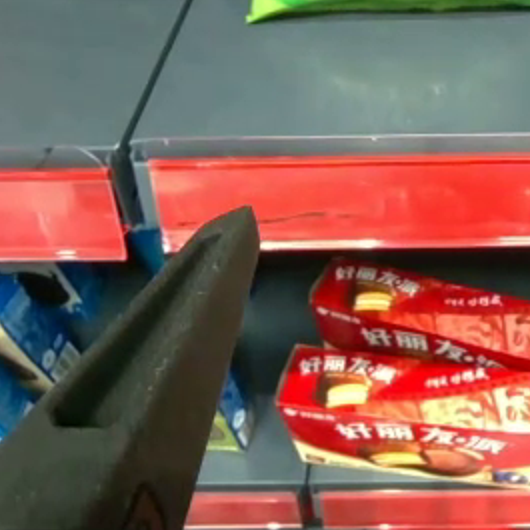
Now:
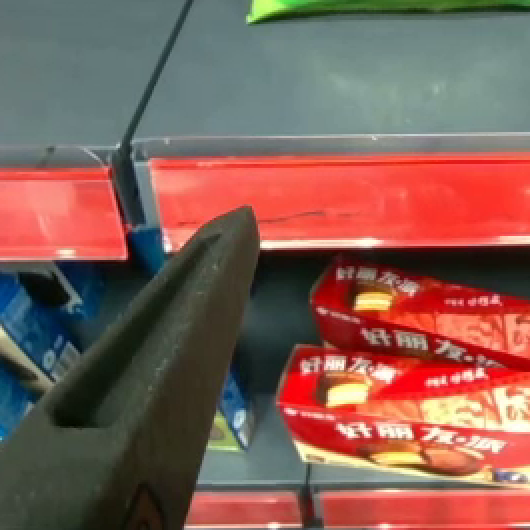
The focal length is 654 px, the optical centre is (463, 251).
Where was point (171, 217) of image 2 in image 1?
[170, 217]
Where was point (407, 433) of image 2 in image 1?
[406, 433]
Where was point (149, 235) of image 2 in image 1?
[148, 235]
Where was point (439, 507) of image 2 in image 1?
[439, 507]
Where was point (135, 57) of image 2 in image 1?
[134, 56]
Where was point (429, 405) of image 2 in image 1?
[428, 405]
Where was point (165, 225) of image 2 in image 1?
[164, 225]
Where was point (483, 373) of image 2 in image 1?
[483, 373]
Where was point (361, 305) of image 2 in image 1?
[360, 305]
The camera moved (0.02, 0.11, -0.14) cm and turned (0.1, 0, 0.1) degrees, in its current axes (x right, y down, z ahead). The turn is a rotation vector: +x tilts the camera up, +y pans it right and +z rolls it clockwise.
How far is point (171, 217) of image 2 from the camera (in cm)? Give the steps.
Match in image 1: (170, 217)
Lens distortion: small
Without the rotation = (170, 217) rotated by (-0.1, 0, -0.1) degrees = (170, 219)
Parallax in y = 219 - 217 = 2 px, too small to triangulate
Depth by eye ≈ 27.5 cm
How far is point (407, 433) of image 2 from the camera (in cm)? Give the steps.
Match in image 1: (406, 433)
Lens distortion: small
Without the rotation = (406, 433) rotated by (-0.1, 0, -0.1) degrees = (406, 434)
Parallax in x = 406 - 407 = -1 px, too small to triangulate
Depth by eye ≈ 51.9 cm
